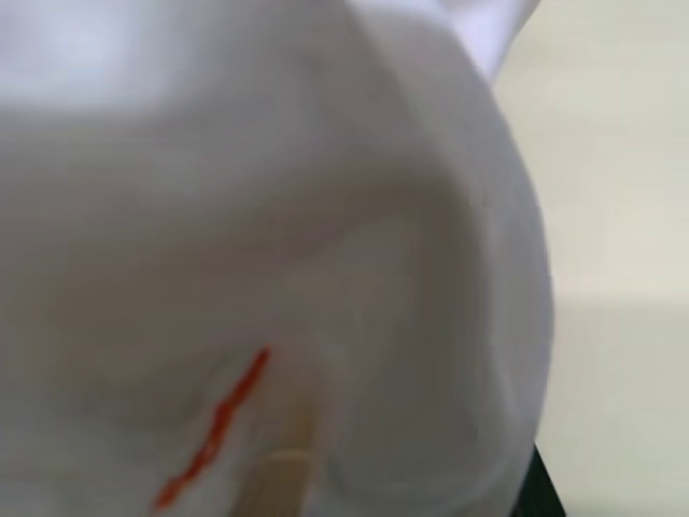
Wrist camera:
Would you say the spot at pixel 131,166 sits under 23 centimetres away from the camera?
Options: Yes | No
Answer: Yes
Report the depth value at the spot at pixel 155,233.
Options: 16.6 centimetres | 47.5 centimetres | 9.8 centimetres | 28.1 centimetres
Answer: 9.8 centimetres
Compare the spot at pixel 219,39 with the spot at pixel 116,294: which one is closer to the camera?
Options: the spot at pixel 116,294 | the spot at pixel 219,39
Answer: the spot at pixel 116,294
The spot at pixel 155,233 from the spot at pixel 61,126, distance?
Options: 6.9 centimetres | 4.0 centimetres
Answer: 4.0 centimetres
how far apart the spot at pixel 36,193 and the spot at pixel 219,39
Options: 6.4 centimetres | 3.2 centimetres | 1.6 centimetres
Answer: 6.4 centimetres
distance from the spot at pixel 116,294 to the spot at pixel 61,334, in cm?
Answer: 1.3 centimetres
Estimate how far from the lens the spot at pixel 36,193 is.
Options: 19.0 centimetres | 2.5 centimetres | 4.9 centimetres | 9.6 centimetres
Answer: 9.6 centimetres
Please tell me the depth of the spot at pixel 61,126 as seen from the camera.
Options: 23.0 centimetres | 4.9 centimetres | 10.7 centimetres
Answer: 10.7 centimetres
